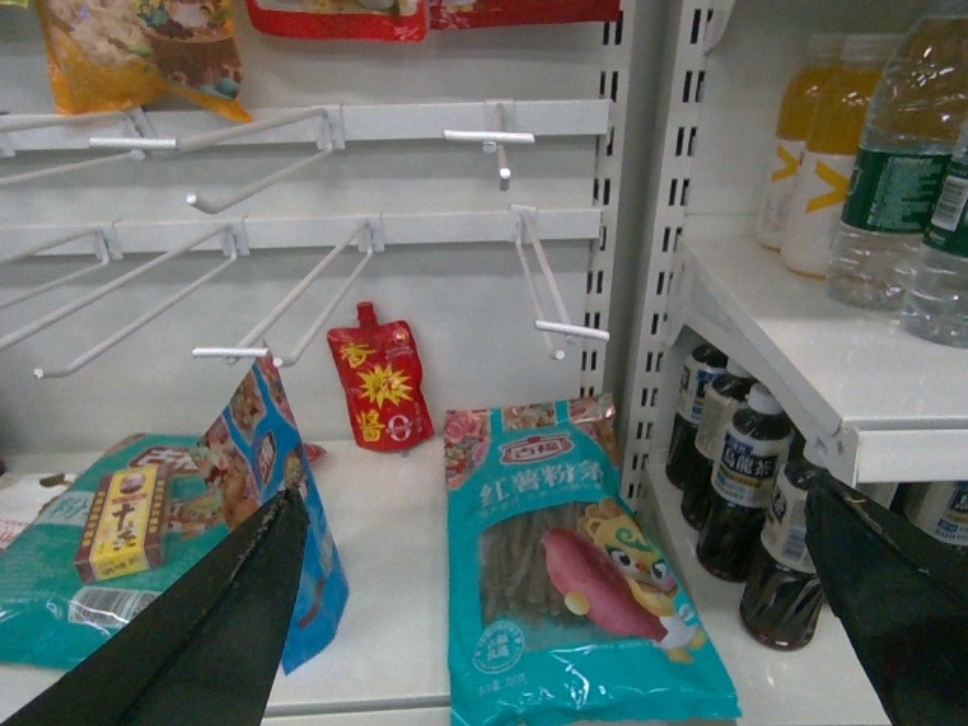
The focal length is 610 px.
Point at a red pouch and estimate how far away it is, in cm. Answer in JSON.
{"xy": [380, 380], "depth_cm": 69.3}
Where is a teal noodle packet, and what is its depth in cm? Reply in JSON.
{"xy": [575, 560], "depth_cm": 50.9}
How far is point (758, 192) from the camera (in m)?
0.625
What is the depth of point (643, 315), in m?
0.695
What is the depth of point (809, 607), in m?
0.523
